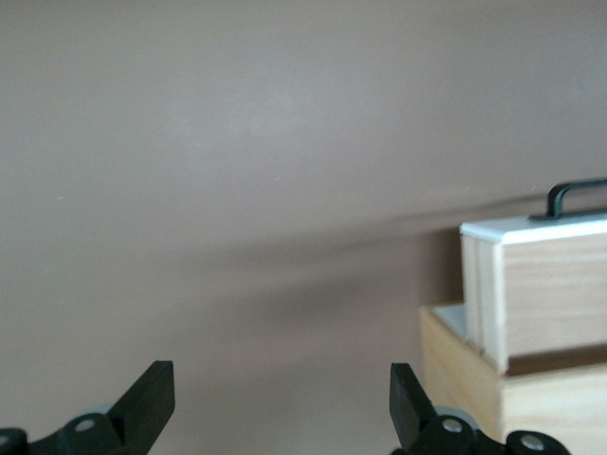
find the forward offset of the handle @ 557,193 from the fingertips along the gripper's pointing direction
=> That'd be 20.7 centimetres.
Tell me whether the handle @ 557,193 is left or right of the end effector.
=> right
